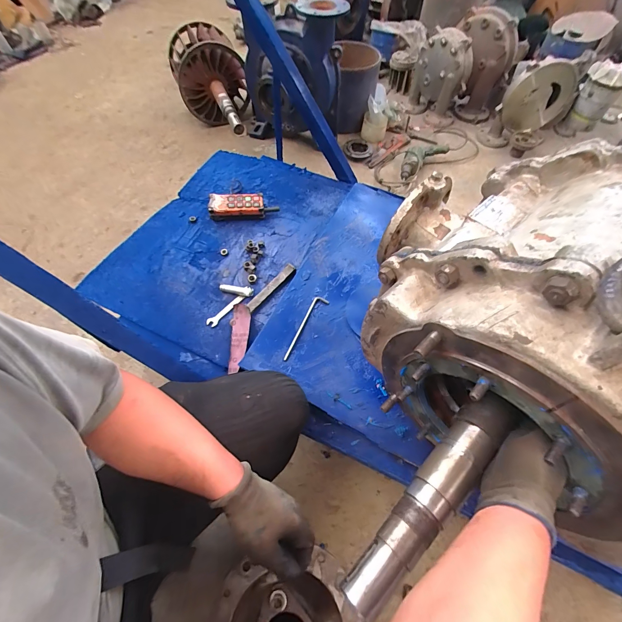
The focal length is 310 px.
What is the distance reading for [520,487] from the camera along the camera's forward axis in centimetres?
31.9

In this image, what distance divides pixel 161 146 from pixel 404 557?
5.714 feet

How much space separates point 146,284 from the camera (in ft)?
2.630

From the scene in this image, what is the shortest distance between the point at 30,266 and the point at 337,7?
134.0cm

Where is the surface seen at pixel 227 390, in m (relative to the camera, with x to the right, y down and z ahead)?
(-0.138, 0.133, 0.509)

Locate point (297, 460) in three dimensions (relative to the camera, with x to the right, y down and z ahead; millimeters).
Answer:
(-35, 392, 803)

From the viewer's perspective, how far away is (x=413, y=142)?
4.845 ft

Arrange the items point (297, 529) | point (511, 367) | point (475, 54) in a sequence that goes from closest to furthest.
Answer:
point (511, 367) → point (297, 529) → point (475, 54)

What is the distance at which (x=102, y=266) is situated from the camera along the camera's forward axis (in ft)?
2.753

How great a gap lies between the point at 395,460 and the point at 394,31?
2.203 meters

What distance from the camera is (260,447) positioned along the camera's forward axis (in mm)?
480

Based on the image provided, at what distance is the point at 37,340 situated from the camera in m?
0.296

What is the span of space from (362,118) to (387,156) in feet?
0.729

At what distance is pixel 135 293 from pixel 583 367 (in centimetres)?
87.3

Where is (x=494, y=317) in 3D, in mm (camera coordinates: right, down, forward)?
(194, 7, 323)

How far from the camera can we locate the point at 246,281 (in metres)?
0.805

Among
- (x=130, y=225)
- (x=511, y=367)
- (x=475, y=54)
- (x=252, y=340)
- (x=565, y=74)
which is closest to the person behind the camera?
(x=511, y=367)

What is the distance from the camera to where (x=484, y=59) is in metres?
1.460

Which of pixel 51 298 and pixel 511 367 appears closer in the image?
pixel 511 367

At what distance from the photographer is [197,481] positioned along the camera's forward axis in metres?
0.392

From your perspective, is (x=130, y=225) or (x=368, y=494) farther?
(x=130, y=225)

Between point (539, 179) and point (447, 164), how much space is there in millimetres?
1004
